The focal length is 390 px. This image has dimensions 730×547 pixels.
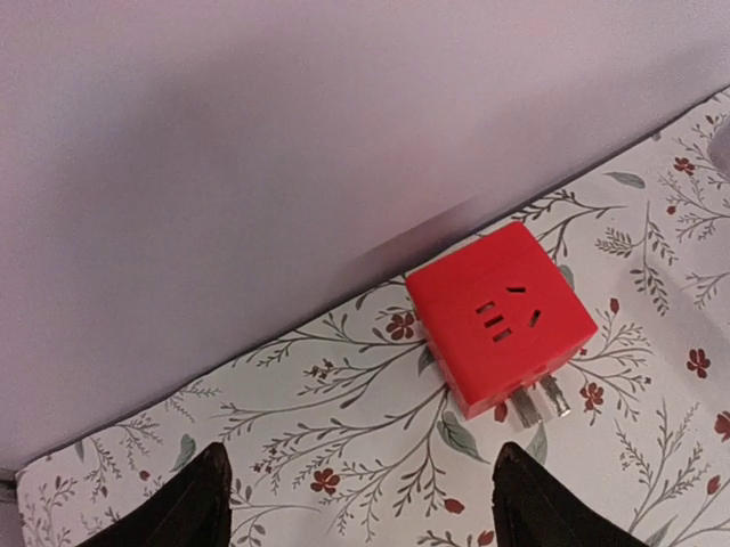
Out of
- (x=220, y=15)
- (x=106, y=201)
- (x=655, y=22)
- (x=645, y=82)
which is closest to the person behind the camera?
(x=220, y=15)

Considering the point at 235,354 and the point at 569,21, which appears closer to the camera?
the point at 569,21

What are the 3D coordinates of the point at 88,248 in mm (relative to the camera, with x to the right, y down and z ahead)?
(-105, -7, 124)

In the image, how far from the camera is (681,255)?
0.599ft

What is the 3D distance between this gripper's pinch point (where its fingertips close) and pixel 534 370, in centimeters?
7.3

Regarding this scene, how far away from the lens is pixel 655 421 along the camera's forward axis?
0.149m

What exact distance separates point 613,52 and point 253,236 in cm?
20.7

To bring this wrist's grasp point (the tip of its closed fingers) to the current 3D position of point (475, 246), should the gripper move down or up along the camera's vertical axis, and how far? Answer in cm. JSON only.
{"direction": "up", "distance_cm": 6.1}

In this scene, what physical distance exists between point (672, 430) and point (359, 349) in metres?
0.178

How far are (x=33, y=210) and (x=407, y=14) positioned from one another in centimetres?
14.4

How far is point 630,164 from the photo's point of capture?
0.722ft

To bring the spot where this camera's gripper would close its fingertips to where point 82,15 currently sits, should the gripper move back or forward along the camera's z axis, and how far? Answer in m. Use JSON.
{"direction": "back", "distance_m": 0.025}

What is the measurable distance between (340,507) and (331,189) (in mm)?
154

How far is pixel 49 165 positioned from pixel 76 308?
0.247ft

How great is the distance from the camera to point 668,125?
231 millimetres

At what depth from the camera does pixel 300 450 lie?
0.189m

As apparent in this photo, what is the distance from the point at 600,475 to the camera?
0.146 m

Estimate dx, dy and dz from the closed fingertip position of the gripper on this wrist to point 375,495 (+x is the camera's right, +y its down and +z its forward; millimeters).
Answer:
(7, 60, 77)

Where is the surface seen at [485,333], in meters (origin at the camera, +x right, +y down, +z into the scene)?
(0.046, 0.024, 0.137)

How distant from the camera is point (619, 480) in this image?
0.141 metres

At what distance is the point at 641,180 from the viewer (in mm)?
212

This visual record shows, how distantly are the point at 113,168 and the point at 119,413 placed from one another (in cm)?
20.0

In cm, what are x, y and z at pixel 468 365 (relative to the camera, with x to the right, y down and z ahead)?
(3.8, 3.5, 13.3)

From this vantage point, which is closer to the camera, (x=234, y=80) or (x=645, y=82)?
(x=234, y=80)

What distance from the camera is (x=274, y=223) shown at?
0.525ft

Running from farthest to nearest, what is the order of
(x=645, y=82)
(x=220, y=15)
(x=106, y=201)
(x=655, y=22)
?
(x=645, y=82)
(x=655, y=22)
(x=106, y=201)
(x=220, y=15)
